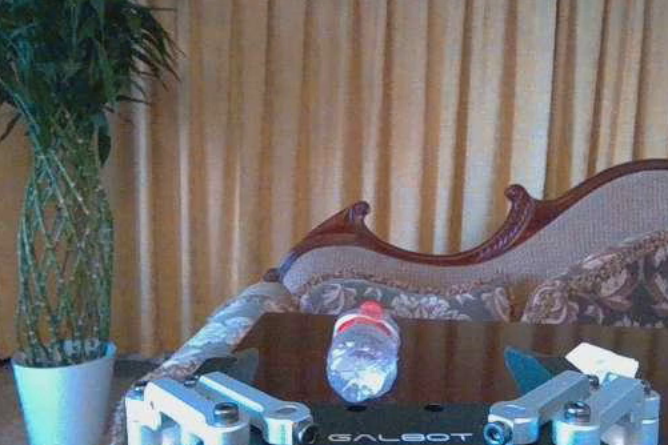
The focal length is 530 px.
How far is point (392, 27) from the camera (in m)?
2.348
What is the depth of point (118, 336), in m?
2.566
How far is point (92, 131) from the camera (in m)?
1.840
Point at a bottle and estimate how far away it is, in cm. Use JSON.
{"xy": [362, 353], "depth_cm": 46.4}
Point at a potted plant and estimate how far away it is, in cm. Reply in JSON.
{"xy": [63, 177], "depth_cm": 177.1}
